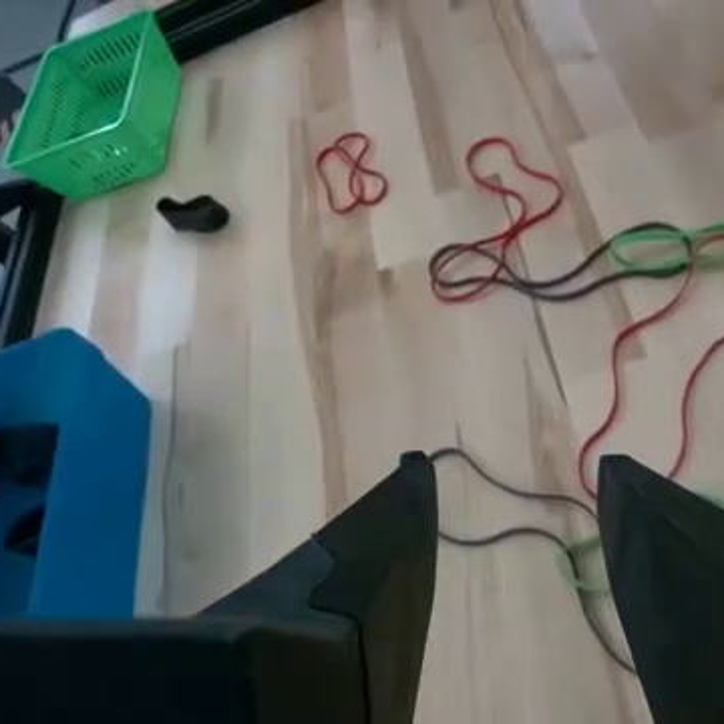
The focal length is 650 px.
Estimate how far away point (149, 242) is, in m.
0.482
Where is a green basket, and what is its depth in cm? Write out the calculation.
Pixel: (77, 153)
Edge pixels: (8, 147), (180, 80)
Size in the image = sqrt((180 - 8)^2 + (147 - 80)^2) = 185 px
Actual size: about 14.5 cm
Distance from the camera = focal length * actual size / size in the image = 650 * 14.5 / 185 = 50.9 cm
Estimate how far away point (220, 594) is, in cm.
32.6
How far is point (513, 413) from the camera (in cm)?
32.3
